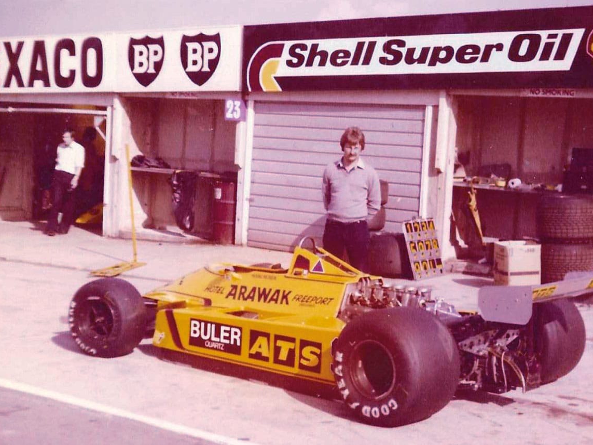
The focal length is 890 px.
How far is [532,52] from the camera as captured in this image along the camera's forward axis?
12.6 meters

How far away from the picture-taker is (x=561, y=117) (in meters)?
13.9

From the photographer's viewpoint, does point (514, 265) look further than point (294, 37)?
No

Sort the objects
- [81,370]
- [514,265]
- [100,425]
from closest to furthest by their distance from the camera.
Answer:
[100,425], [81,370], [514,265]

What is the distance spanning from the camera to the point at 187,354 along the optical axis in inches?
309

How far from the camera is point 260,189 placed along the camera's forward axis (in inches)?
628

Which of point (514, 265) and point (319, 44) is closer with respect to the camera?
point (514, 265)

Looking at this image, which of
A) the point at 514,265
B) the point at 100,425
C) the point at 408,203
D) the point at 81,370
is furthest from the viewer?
the point at 408,203

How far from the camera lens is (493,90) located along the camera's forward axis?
517 inches

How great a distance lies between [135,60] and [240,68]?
8.36 ft

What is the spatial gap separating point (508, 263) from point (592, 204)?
1.48 m

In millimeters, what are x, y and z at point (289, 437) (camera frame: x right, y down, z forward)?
(-42, 1366, 5640)

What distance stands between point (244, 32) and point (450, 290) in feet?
21.4

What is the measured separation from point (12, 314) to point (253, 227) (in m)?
6.88

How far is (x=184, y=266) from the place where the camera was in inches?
543

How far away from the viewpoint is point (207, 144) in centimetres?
1805

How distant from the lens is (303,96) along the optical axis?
15290 millimetres

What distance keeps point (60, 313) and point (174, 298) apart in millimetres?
2553

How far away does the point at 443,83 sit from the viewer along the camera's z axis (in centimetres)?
1349

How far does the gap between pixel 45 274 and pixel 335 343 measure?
7.64 metres

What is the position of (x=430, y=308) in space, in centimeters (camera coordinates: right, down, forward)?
(103, 66, 682)

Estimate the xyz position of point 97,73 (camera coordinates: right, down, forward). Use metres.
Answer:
(-3.96, -2.96, 17.87)

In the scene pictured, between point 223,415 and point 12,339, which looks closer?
point 223,415
